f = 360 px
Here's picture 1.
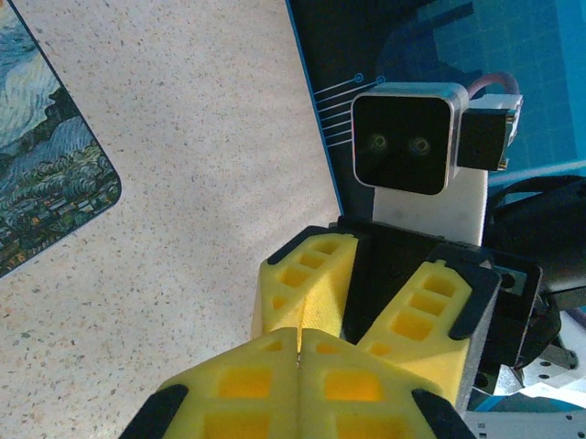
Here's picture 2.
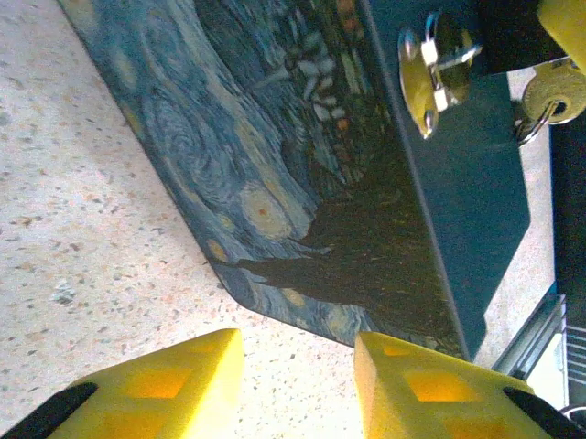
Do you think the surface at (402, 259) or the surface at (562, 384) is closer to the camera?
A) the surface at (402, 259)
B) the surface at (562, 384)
A)
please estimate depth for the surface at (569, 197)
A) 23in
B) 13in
A)
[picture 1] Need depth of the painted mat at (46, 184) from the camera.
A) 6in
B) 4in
A)
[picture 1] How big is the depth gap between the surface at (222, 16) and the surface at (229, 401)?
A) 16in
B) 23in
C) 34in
A)
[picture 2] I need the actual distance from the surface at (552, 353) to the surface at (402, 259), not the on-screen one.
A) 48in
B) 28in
B)
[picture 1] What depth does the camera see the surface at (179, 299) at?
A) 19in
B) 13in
B)
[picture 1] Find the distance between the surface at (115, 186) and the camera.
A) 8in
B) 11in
A)
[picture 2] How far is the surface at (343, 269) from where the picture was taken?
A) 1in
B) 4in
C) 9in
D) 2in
B)
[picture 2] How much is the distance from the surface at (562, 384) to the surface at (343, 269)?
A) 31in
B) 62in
A)
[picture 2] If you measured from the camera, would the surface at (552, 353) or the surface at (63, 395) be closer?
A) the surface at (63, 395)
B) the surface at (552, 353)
A)
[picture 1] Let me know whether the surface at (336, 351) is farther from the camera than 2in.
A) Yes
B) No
A)
